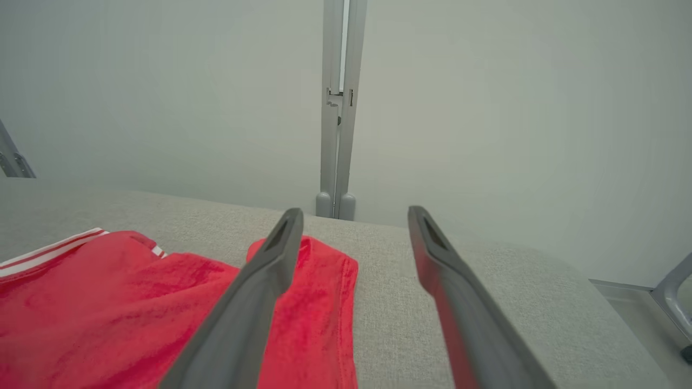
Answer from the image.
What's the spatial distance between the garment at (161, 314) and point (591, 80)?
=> 76.9 centimeters
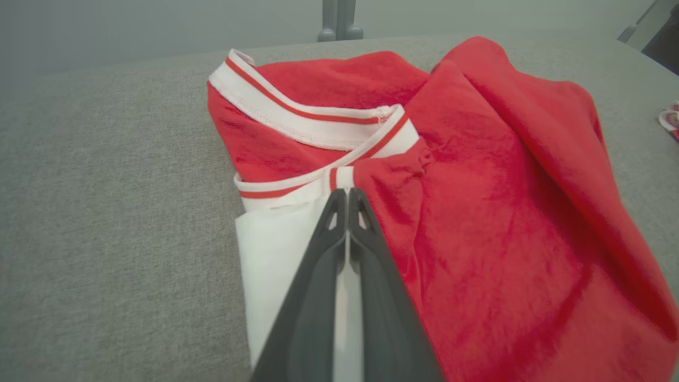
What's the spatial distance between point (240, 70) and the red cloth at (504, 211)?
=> 16.1 centimeters
